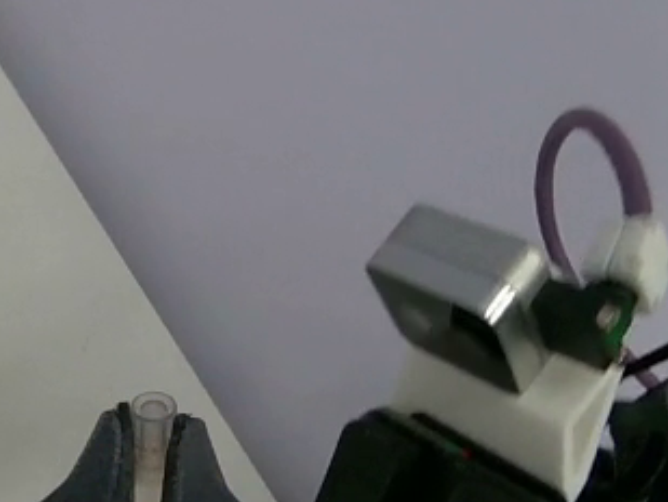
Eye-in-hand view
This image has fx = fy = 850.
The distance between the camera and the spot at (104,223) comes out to 0.814 metres.
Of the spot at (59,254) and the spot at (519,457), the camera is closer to the spot at (519,457).
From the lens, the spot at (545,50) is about 0.708 metres away.
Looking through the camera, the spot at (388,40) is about 0.734 metres away.
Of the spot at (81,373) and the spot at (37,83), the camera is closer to the spot at (81,373).
